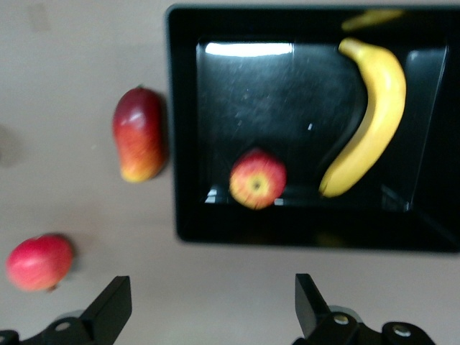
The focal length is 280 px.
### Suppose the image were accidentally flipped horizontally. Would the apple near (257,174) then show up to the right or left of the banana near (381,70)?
right

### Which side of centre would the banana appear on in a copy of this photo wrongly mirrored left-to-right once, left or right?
left

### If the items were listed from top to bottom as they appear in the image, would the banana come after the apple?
no

